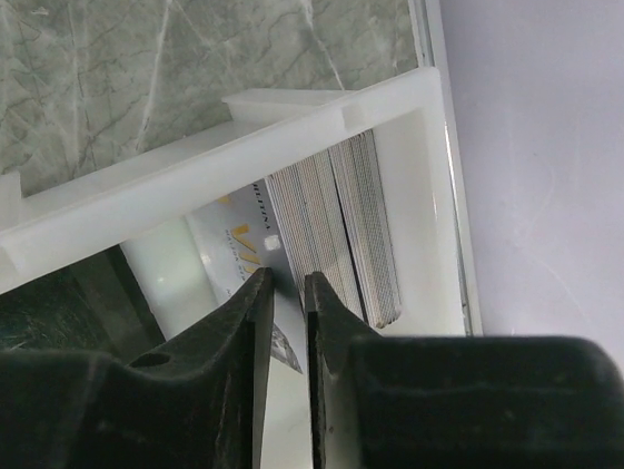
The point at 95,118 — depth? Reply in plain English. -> In this image, the depth of the point at 95,118 is roughly 0.153 metres.
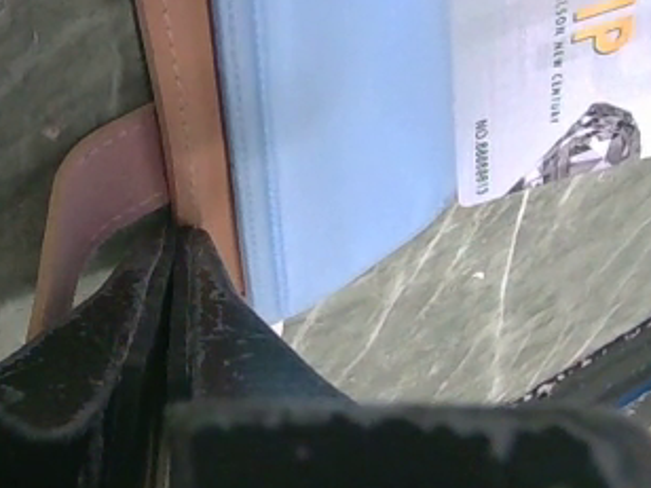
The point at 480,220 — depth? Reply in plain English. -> In this image, the depth of the point at 480,220 is roughly 0.221 metres.
